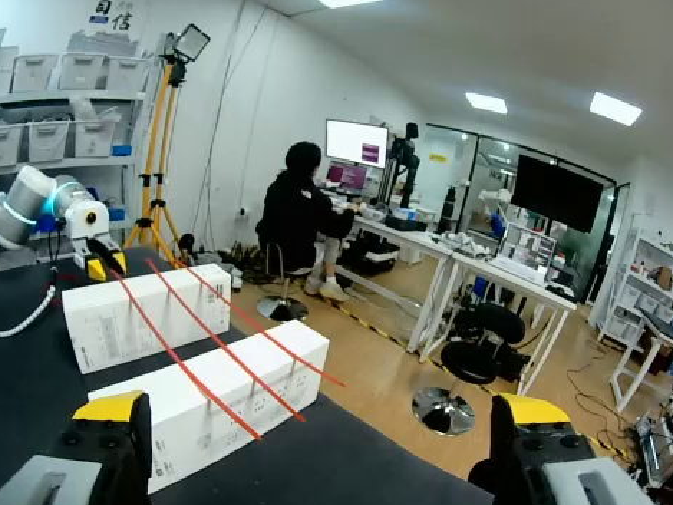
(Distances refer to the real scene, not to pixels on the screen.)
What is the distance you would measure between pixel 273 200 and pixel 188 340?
54.86 inches

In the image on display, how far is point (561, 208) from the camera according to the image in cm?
154.4

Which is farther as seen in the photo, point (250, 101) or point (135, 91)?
point (250, 101)

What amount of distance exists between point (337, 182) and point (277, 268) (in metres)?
1.089

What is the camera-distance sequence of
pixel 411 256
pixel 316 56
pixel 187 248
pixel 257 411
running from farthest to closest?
pixel 411 256
pixel 316 56
pixel 187 248
pixel 257 411

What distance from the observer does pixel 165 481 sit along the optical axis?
201 mm

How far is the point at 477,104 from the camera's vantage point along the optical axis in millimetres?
4001

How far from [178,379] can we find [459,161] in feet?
20.046

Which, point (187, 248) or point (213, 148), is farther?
point (213, 148)

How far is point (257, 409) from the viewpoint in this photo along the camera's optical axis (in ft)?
0.928

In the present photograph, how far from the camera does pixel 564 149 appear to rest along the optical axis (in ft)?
13.844

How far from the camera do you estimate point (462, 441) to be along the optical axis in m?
1.220

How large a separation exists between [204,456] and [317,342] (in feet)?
0.634

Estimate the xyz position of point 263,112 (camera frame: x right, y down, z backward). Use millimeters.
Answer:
(-729, -1438, -2797)

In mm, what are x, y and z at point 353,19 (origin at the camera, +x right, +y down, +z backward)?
(209, -2403, -2431)

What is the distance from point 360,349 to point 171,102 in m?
2.159

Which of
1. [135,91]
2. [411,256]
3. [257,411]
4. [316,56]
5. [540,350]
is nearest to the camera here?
[257,411]

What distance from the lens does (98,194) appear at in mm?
1743

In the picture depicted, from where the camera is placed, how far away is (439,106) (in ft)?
16.501

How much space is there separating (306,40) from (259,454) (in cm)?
369.0

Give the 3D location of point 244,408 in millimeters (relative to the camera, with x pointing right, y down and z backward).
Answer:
(-92, 156, -266)

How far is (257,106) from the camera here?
2720 mm

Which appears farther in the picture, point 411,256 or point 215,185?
point 411,256
